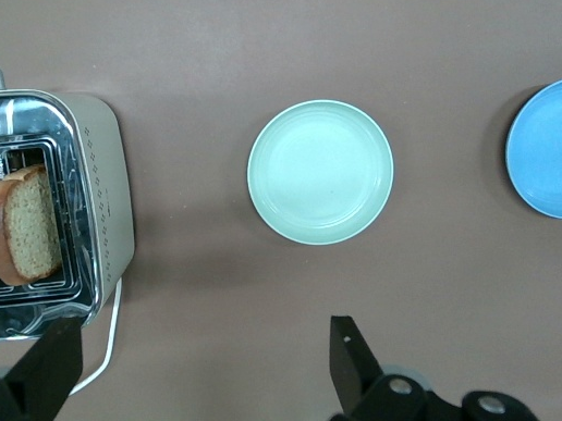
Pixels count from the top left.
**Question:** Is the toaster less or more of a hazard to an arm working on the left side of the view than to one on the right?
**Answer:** more

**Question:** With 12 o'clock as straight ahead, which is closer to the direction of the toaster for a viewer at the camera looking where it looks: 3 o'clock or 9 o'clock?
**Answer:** 9 o'clock

